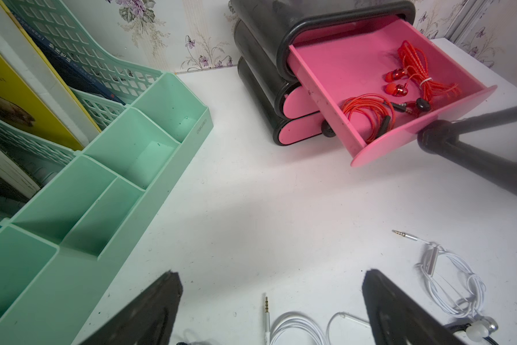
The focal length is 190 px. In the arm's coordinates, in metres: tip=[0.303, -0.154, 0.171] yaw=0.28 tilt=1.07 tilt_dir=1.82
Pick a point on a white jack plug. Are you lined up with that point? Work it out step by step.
White jack plug: pixel (266, 307)
Going straight down, the gripper lands at: (266, 298)
Gap right in the picture ≈ 0.000 m
Gap up in the picture ≈ -0.009 m
Picture right, in the arm's axes = (cos(yaw), sin(yaw)) = (cos(0.28), sin(0.28)) = (0.961, 0.276)
Picture up, in the arm's axes = (-sin(yaw), cos(yaw)) = (-0.276, 0.961)
Move = gap right × picture right + gap up × picture up = 0.000 × (0.961, 0.276) + (-0.009) × (-0.276, 0.961) = (0.002, -0.009) m
Target = tip + move = (0.303, -0.154) + (0.002, -0.009) = (0.305, -0.163) m
Length of the move = √(0.002² + (-0.009)²) = 0.009 m
Lined up (within 0.02 m)? 0.009 < 0.02, so yes
